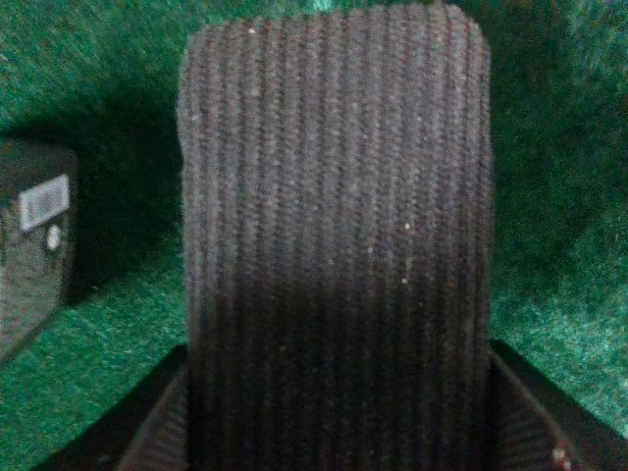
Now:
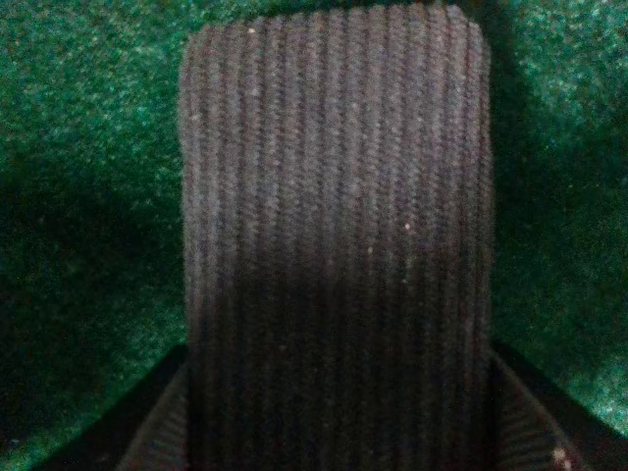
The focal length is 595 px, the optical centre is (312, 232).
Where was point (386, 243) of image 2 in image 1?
moved
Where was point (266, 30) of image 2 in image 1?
moved
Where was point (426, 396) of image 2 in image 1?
moved
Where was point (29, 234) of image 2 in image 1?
[122, 136]
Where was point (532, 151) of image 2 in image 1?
hidden
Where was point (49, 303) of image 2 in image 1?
[130, 187]
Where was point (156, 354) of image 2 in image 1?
hidden
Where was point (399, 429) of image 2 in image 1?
moved
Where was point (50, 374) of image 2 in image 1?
[125, 239]
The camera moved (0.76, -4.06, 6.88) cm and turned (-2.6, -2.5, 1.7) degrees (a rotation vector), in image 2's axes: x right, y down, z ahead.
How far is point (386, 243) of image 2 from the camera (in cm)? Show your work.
Match in image 1: it moved, so can't triangulate
Estimated depth ≈ 10.0 cm
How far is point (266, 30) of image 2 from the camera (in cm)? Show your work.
Match in image 1: it moved, so can't triangulate
Estimated depth ≈ 10.0 cm
